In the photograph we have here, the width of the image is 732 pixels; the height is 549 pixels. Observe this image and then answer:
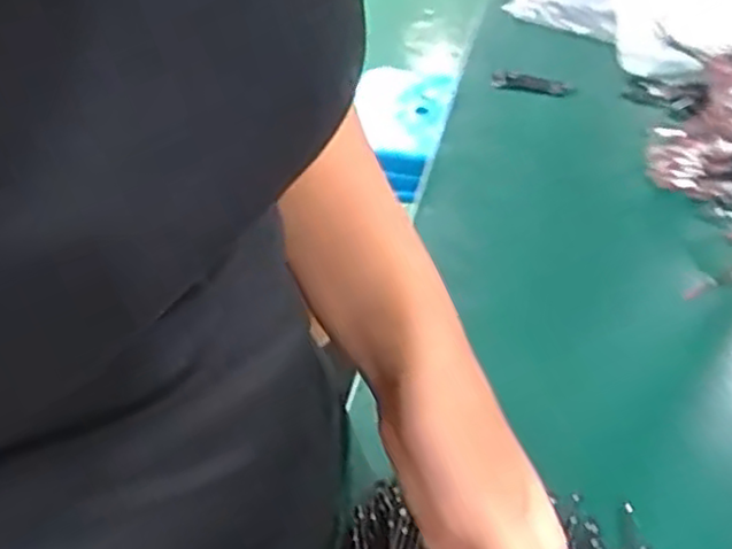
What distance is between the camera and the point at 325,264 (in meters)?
0.360

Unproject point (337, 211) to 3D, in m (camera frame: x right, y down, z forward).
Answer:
(-0.013, -0.026, 0.361)

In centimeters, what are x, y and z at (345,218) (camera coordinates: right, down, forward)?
(-1.0, -2.3, 36.0)

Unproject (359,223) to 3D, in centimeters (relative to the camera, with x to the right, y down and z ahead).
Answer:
(-0.3, -2.1, 35.8)

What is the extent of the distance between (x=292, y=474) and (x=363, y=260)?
97mm

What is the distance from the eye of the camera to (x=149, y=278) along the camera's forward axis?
0.675ft

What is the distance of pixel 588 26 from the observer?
119.0cm

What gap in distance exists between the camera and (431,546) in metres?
0.340

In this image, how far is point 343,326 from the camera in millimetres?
357

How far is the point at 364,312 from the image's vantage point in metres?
0.341

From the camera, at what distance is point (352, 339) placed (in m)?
0.354

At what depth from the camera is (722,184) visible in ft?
2.952

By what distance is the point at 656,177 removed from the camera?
96.4cm
